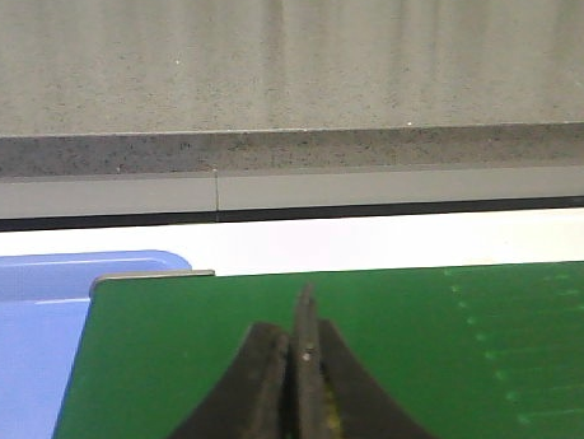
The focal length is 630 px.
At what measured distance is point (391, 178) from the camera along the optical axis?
591 mm

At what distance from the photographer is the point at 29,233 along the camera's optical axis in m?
0.57

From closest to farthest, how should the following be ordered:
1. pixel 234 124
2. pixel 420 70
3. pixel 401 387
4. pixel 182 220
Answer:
pixel 401 387 → pixel 234 124 → pixel 182 220 → pixel 420 70

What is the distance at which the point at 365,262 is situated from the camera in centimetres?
54.9

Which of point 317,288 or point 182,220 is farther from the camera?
point 182,220

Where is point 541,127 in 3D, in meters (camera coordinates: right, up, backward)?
(0.226, 0.083, -0.572)

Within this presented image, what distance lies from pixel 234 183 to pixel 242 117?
0.06 meters

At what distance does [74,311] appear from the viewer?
1.561 feet

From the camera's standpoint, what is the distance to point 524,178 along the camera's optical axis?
0.60 metres

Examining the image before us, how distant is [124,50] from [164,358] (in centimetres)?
49.3

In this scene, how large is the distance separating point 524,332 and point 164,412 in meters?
0.21

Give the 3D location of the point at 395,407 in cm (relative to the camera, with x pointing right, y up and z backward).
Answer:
(1.3, -2.4, -8.2)

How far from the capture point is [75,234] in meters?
0.57

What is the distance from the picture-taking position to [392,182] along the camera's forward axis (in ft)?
1.94

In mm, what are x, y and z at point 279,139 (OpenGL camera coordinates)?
(-11, 71, -554)

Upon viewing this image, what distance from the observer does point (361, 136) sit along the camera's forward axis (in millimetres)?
560

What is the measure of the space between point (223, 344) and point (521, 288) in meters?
0.20

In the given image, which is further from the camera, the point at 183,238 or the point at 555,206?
the point at 555,206

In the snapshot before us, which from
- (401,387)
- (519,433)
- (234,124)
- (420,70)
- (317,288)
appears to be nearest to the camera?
(519,433)

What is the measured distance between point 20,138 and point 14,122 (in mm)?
32

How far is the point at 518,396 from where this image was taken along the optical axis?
32.6 centimetres

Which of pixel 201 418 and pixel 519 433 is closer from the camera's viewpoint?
pixel 201 418

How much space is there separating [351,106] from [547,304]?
0.932 feet
